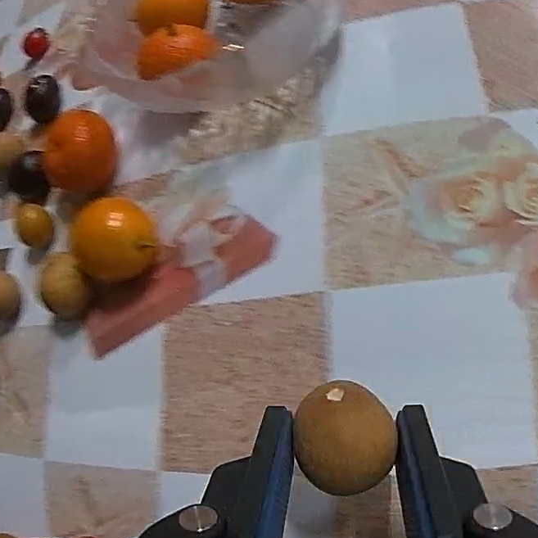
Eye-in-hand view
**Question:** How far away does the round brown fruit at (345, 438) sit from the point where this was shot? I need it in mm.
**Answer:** From the lens, the round brown fruit at (345, 438) is about 101 millimetres away.

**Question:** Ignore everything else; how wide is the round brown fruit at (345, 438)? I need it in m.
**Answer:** The real-world width of the round brown fruit at (345, 438) is close to 0.022 metres.

